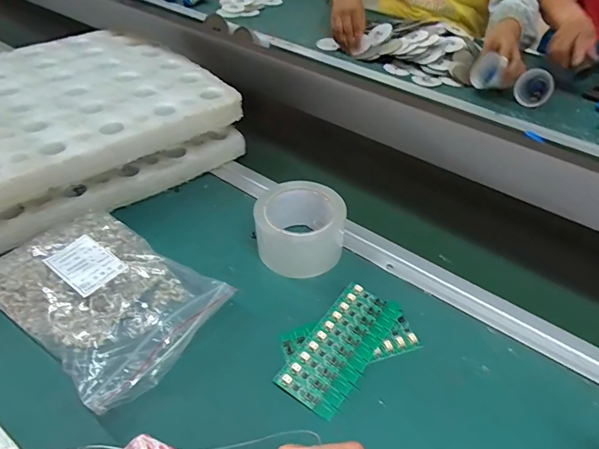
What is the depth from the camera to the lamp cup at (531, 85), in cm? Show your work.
Opposite edges: (513, 88), (554, 88)
Physical size across the view ≈ 8.4 cm
Size in pixels = 554 − 513 = 41 px
Focal length ≈ 410 px
Distance from the camera = focal length × physical size / size in pixels = 410 × 8.4 / 41 = 84.0 cm
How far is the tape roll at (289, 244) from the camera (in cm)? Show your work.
Opposite edges: (299, 180), (299, 278)
Physical size across the view ≈ 11.5 cm
Size in pixels = 278 − 180 = 98 px
Distance from the camera = focal length × physical size / size in pixels = 410 × 11.5 / 98 = 48.1 cm
